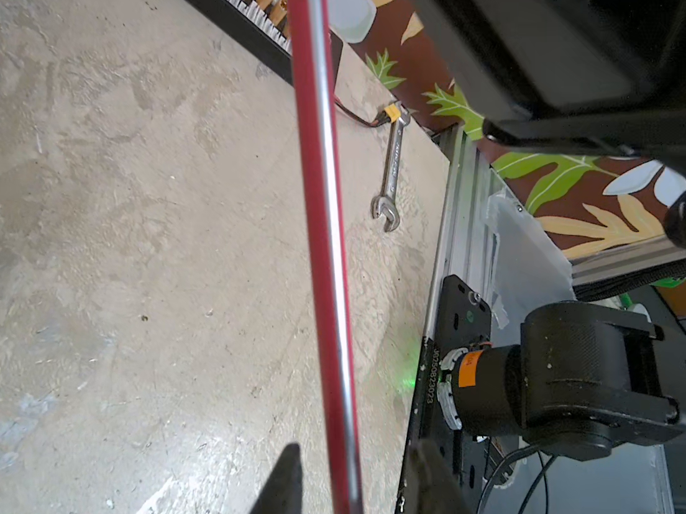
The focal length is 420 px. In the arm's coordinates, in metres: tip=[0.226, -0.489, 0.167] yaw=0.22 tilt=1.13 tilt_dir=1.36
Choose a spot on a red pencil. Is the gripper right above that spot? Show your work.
Red pencil: pixel (320, 250)
Going straight down, the gripper lands at: (143, 471)
Offset right in the image ≈ -0.038 m (measured parallel to the ground, though from here the point appears right of the landing spot)
Offset up in the image ≈ 0.027 m
Image right, in the arm's axes = (cos(yaw), sin(yaw)) = (cos(0.22), sin(0.22)) = (0.976, 0.218)
Image up, in the arm's axes = (-sin(yaw), cos(yaw)) = (-0.218, 0.976)
Move = offset right × image right + offset up × image up = -0.038 × (0.976, 0.218) + 0.027 × (-0.218, 0.976) = (-0.043, 0.018) m
Target = tip + move = (0.226, -0.489) + (-0.043, 0.018) = (0.183, -0.471) m
Distance to move = √((-0.043)² + 0.018²) = 0.047 m
Lined up (within 0.02 m)? 0.047 ≥ 0.02, so no
